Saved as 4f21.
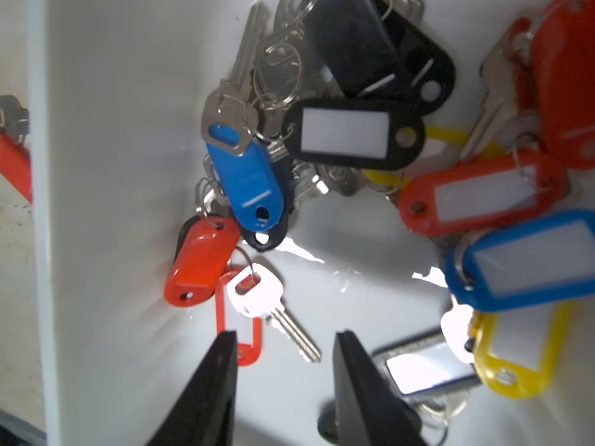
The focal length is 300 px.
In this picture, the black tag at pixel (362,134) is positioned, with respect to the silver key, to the right.
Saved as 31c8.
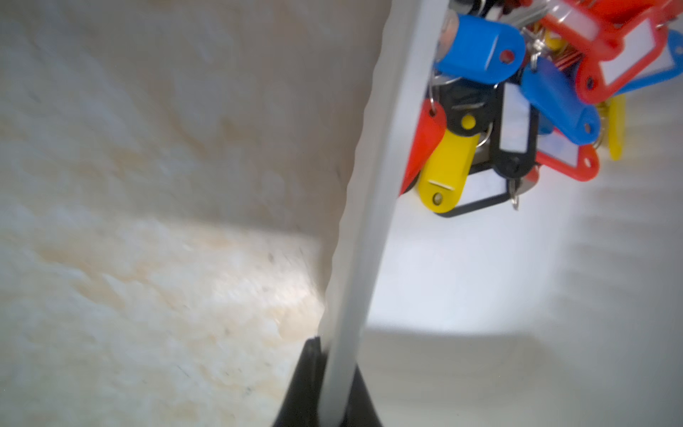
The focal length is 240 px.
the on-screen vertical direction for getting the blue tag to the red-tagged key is down
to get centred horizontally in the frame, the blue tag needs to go left.
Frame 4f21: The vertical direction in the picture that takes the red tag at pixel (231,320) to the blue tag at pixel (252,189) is up.
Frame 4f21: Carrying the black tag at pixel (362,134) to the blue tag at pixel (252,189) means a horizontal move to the left in the frame.
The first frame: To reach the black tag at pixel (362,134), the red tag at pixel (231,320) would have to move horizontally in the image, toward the right.
